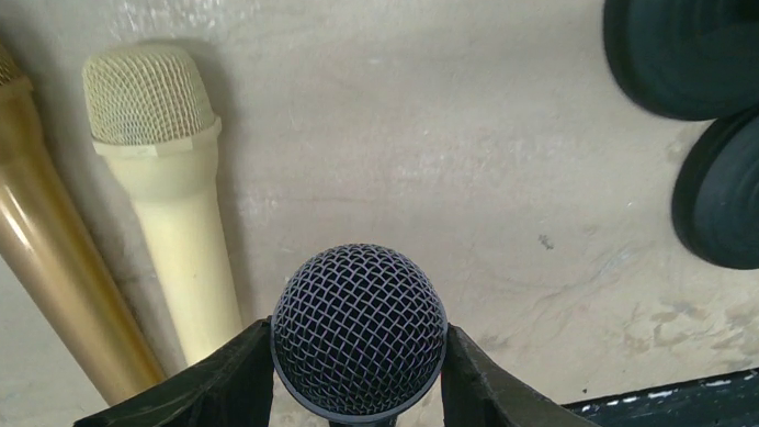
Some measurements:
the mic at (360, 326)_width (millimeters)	46
